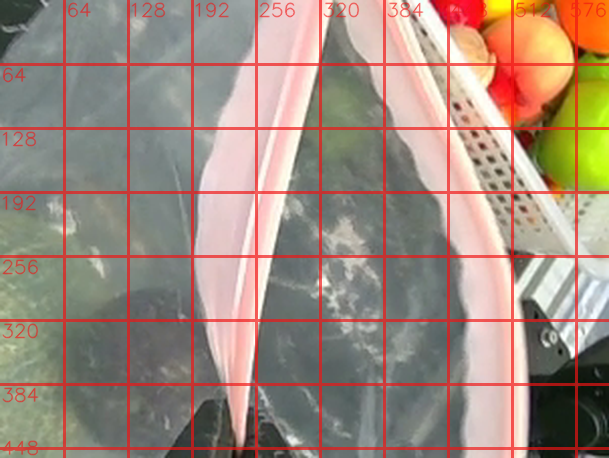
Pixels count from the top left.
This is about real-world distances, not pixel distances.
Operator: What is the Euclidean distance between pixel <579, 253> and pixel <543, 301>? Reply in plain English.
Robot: The direct distance between pixel <579, 253> and pixel <543, 301> works out to 0.150 metres.
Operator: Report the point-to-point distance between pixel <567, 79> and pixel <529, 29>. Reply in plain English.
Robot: Between pixel <567, 79> and pixel <529, 29>, the distance is 0.052 metres.
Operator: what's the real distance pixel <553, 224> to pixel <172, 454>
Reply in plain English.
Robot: The distance from pixel <553, 224> to pixel <172, 454> is 0.439 metres.
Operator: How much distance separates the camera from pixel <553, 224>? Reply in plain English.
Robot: The image puts pixel <553, 224> at a depth of 0.509 metres.
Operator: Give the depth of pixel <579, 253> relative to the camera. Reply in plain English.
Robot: Seen from the camera, pixel <579, 253> lies at a depth of 0.515 metres.
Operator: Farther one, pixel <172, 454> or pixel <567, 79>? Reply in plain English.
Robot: Out of pixel <172, 454> and pixel <567, 79>, the one further from the camera is pixel <567, 79>.
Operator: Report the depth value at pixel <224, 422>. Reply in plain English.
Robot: Along the camera's viewing axis, pixel <224, 422> is 0.125 metres out.
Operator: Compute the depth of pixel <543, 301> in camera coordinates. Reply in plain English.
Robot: Pixel <543, 301> appears at a camera distance of 0.657 metres.
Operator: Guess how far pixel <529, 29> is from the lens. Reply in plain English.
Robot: Pixel <529, 29> lies at roughly 0.568 metres from the camera.
